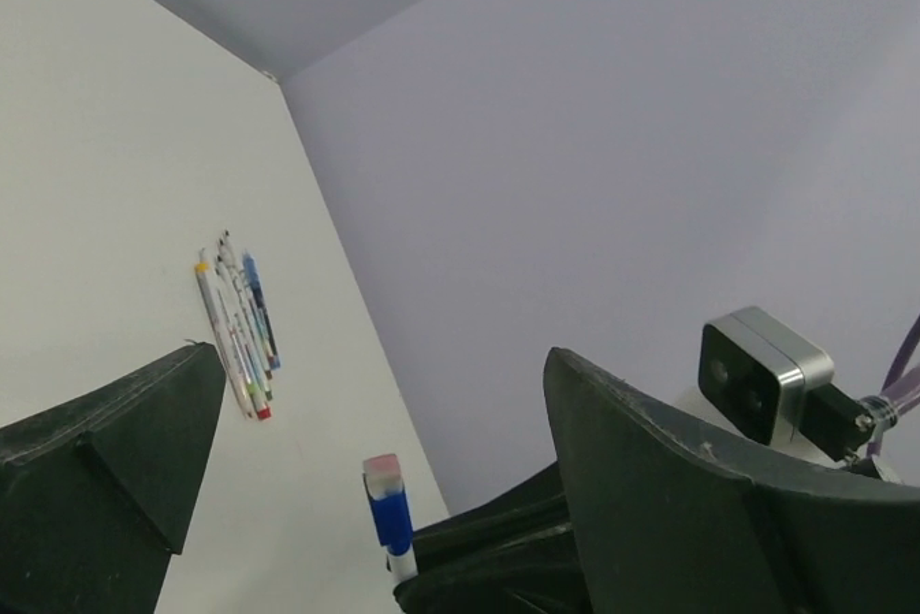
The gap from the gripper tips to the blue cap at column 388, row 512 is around 6.8 cm.
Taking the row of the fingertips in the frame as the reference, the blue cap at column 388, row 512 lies below it.
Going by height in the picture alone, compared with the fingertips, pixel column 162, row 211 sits higher.
